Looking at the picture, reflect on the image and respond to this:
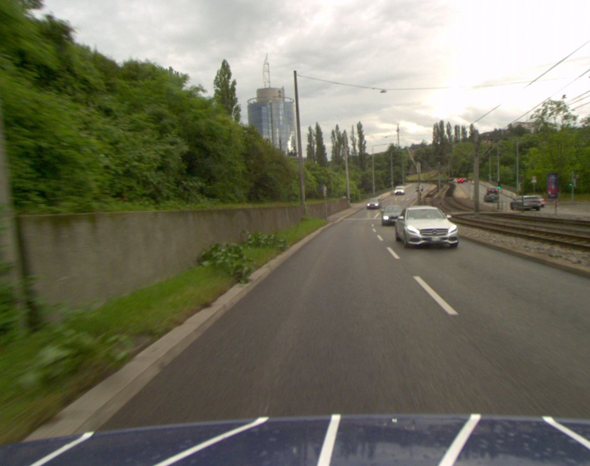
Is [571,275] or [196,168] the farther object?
[196,168]

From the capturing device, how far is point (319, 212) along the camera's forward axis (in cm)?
3957

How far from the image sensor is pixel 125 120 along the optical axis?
11.7 metres

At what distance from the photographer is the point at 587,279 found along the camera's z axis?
7733 mm

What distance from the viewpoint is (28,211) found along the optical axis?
5.88m

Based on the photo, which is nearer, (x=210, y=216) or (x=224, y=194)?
(x=210, y=216)

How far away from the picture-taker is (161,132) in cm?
1108

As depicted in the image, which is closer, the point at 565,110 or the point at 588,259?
the point at 588,259

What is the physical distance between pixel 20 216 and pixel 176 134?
23.9 ft

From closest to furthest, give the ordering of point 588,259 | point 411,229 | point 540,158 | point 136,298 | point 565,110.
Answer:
point 136,298
point 588,259
point 411,229
point 565,110
point 540,158

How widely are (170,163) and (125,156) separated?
1.35m

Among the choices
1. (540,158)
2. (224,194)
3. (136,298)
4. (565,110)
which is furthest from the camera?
(540,158)

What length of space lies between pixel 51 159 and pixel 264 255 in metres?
5.97

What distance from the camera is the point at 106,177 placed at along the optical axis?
8.67 m

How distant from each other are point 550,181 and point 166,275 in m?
62.6

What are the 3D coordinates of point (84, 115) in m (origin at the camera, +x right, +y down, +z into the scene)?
(-4.52, -2.59, 9.38)

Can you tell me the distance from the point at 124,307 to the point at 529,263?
9.36 metres

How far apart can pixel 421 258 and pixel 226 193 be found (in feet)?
24.9

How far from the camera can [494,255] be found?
12.3 meters

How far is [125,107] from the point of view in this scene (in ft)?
40.8

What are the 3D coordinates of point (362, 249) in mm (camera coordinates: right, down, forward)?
(2598, 577, 15430)

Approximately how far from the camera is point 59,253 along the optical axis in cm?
528

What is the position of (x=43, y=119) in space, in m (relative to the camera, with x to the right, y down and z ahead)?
(-3.88, -1.80, 6.81)
